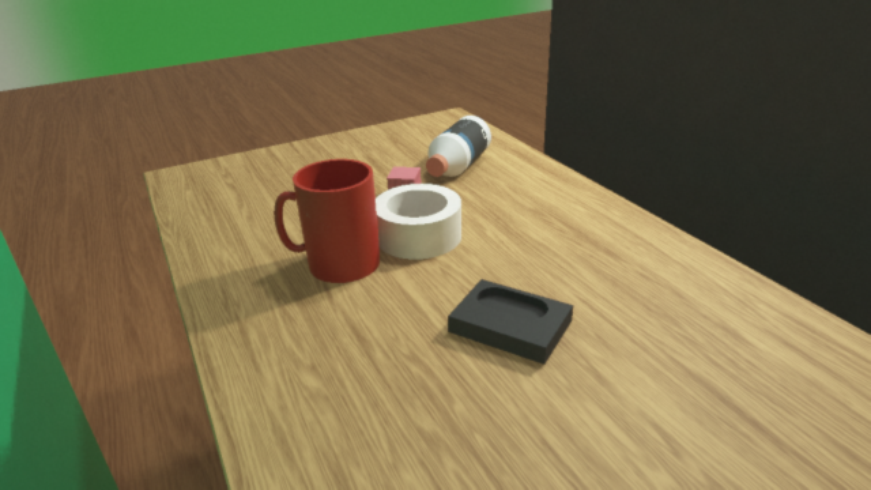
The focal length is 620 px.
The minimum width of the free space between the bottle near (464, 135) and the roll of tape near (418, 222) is 9 cm.
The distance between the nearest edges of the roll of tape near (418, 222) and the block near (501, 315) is 9 cm.
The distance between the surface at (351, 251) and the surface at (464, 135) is 32 cm.
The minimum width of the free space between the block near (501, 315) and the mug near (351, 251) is 13 cm.
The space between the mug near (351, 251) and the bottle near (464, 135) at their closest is 19 cm.
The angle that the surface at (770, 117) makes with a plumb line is 0°.
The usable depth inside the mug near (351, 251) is 11 cm.
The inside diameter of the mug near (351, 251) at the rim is 8 cm.
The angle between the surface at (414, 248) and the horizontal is 90°.
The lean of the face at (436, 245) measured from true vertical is 0°.
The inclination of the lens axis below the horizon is 31°.
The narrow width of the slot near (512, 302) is 4 cm.
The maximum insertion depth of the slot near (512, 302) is 1 cm.
